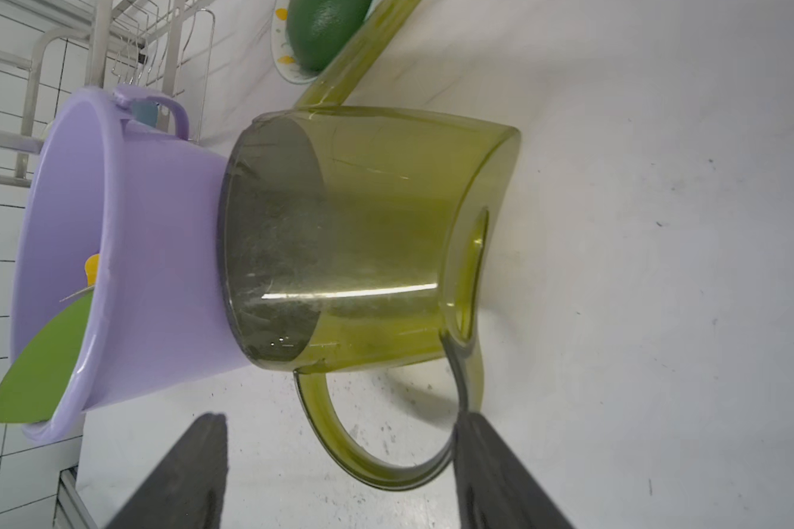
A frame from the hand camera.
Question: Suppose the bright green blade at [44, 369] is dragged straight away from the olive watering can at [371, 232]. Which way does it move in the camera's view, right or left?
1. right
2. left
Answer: 2.

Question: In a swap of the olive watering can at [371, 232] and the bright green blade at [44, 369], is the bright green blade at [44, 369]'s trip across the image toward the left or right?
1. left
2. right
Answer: 2.

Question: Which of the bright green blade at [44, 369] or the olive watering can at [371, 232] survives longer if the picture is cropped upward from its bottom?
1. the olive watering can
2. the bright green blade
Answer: 1.

